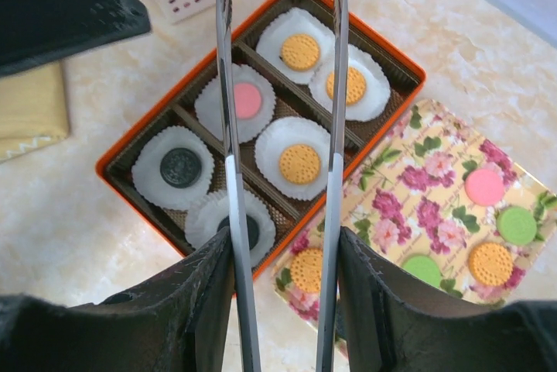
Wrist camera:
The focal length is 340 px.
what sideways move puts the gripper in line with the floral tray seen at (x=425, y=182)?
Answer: The off-center distance of the floral tray seen at (x=425, y=182) from the gripper centerline is 15.7 centimetres right.
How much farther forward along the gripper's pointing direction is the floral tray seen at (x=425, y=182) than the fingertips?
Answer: In the gripper's forward direction, the gap from the tips to the floral tray seen at (x=425, y=182) measures 18.0 centimetres.
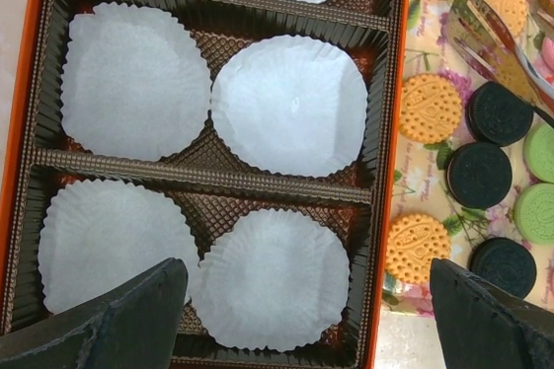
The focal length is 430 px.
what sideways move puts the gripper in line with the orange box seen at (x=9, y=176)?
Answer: The off-center distance of the orange box seen at (x=9, y=176) from the gripper centerline is 15.0 centimetres left.
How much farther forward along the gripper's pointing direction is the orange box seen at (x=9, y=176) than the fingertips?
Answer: In the gripper's forward direction, the gap from the tips to the orange box seen at (x=9, y=176) measures 7.1 centimetres.
